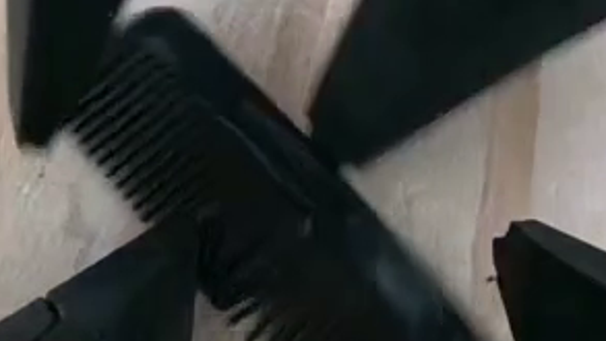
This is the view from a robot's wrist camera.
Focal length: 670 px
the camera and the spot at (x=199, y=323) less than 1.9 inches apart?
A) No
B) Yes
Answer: A)
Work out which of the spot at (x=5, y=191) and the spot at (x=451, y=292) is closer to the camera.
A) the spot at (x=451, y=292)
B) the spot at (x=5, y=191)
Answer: B)
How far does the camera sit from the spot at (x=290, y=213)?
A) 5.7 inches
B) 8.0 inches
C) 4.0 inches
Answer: C)
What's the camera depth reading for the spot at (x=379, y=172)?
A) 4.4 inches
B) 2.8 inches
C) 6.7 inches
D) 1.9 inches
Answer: A)
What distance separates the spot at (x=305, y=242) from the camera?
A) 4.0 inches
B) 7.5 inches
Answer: A)
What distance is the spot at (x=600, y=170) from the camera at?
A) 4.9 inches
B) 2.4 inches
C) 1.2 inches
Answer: A)
